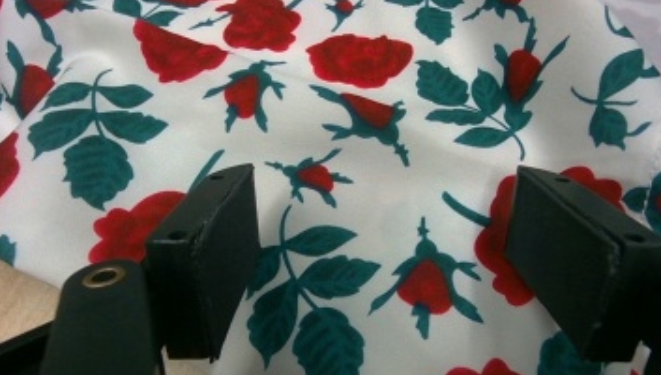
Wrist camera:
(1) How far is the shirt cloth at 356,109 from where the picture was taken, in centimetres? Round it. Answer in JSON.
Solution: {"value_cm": 13}
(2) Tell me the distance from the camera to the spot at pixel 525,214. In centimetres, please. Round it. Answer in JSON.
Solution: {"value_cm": 9}
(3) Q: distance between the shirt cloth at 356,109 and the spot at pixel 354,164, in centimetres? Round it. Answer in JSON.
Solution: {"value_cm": 2}
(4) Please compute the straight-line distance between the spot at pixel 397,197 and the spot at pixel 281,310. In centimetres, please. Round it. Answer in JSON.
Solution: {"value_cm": 4}
